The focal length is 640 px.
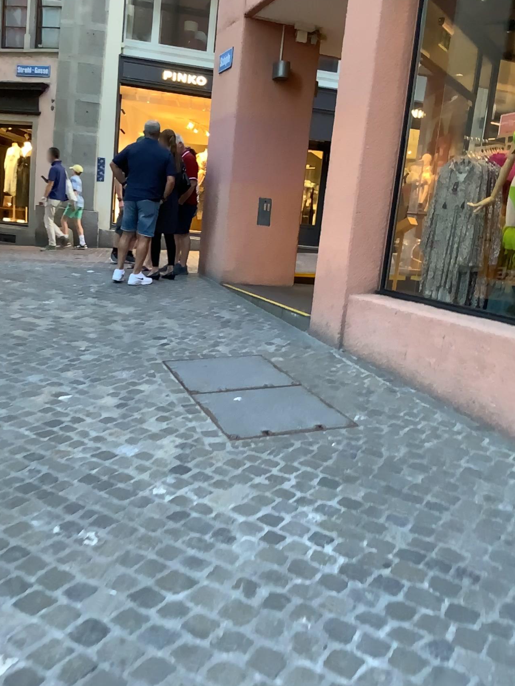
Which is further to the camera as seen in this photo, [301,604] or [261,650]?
[301,604]

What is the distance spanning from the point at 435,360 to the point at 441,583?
1976 millimetres

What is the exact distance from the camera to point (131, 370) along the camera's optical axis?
4.09 meters

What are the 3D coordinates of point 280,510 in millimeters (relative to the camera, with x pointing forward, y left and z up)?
(2444, -86, -635)

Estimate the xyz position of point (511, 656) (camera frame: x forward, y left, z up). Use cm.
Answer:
(173, -68, -84)

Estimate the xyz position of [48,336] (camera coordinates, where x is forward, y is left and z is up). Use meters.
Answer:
(4.81, 1.55, 0.05)

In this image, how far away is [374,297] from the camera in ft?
14.8

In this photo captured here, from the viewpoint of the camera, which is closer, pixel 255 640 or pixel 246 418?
pixel 255 640

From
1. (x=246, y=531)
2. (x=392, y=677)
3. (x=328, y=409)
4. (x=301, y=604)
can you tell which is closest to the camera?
(x=392, y=677)

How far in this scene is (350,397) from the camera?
3.80m

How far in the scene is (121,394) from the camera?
3639mm

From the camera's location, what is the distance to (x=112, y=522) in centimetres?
228

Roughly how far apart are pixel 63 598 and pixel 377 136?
150 inches

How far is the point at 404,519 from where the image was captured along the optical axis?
2425 mm

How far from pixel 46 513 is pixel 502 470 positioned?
195cm

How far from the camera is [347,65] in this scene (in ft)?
15.0

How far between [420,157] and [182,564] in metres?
3.71

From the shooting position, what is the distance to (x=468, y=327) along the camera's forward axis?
3586mm

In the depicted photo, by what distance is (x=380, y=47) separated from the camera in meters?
4.48

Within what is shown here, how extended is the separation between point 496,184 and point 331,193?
1.16 meters

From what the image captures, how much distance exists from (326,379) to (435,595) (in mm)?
2204

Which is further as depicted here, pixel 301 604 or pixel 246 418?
pixel 246 418

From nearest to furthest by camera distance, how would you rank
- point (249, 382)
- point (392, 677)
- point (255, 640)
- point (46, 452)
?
point (392, 677) < point (255, 640) < point (46, 452) < point (249, 382)
